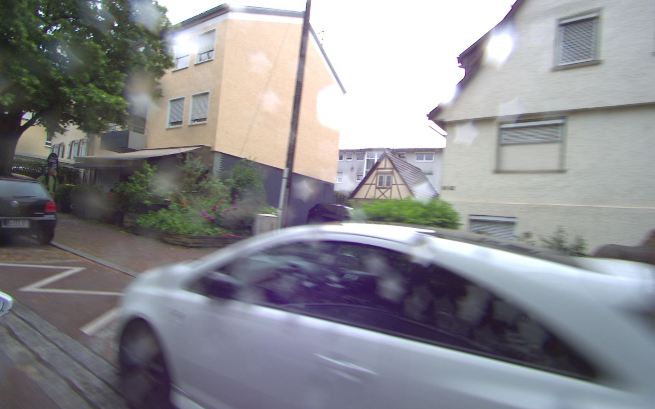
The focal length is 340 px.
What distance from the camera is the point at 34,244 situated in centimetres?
722

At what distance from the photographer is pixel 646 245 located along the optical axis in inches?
249

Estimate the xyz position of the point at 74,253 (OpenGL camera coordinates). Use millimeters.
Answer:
(-5160, -770, -6830)

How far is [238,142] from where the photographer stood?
15629 millimetres

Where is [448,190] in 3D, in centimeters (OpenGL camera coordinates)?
(377, 70, -1064)

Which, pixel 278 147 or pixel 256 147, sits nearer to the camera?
pixel 256 147

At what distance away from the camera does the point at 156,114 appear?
17.4 meters

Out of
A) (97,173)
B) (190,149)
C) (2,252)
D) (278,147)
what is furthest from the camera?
(97,173)

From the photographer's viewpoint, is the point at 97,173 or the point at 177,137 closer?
the point at 177,137

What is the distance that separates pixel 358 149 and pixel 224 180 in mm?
28268

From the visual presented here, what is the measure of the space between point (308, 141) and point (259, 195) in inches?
269

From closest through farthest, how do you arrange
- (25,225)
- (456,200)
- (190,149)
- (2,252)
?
1. (2,252)
2. (25,225)
3. (456,200)
4. (190,149)

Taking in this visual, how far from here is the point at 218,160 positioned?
48.6 feet

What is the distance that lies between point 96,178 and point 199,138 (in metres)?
10.7

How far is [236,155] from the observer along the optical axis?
15.6m

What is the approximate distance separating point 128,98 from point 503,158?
39.9 ft

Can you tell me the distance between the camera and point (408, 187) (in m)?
23.5

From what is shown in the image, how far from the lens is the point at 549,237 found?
8.87 m

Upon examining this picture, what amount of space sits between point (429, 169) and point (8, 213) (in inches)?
1411

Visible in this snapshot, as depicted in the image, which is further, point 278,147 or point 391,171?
point 391,171

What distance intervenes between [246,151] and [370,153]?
26.0 m

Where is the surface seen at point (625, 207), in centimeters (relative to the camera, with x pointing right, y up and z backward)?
(706, 13, -801)

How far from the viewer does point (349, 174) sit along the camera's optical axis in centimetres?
4185
